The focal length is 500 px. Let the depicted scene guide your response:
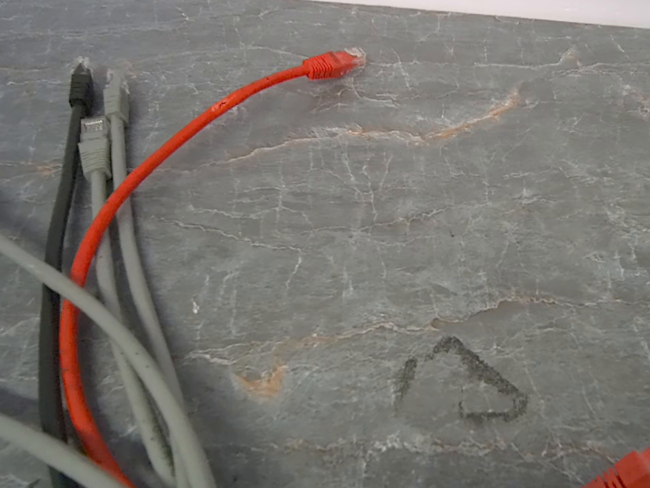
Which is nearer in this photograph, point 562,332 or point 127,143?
point 562,332

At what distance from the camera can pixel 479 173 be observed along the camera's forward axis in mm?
254

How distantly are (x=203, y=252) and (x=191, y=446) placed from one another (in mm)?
93

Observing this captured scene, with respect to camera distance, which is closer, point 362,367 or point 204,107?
point 362,367

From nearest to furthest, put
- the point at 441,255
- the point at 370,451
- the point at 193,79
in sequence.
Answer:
1. the point at 370,451
2. the point at 441,255
3. the point at 193,79

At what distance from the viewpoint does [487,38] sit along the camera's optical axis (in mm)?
344

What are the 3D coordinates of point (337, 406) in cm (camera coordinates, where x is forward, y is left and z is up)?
(18.6, -0.6, -5.6)

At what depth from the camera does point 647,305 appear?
7.33 inches

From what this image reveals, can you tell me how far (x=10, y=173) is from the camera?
12.12 inches

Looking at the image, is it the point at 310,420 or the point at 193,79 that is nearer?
the point at 310,420

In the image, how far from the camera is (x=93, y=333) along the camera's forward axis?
22.8 centimetres

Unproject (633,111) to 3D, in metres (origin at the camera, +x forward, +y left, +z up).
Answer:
(0.270, -0.186, 0.076)

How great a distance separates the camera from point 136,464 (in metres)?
0.19

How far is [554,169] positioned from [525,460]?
0.15m

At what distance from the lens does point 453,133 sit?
0.28 metres

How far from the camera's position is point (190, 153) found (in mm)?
299

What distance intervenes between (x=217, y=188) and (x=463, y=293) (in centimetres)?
13.8

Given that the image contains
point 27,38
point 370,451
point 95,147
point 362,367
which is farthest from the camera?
point 27,38

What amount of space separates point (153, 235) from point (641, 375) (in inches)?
8.77

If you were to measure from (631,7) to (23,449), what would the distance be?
0.44 meters

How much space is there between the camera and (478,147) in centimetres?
26.9

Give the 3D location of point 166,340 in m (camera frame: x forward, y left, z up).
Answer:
(0.219, 0.059, -0.036)

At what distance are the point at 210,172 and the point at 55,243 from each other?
74mm
